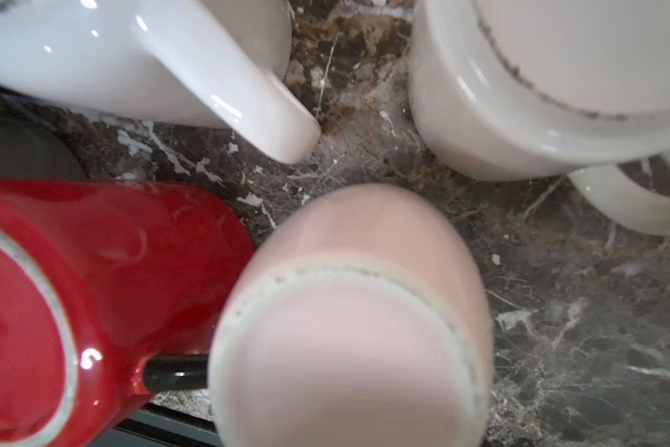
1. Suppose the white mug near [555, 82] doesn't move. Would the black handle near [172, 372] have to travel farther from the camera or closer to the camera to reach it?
closer
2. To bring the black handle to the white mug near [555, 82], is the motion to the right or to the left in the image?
right
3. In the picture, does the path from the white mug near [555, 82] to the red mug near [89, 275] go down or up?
down
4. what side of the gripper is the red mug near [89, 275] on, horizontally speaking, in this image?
left
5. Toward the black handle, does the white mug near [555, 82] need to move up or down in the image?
down
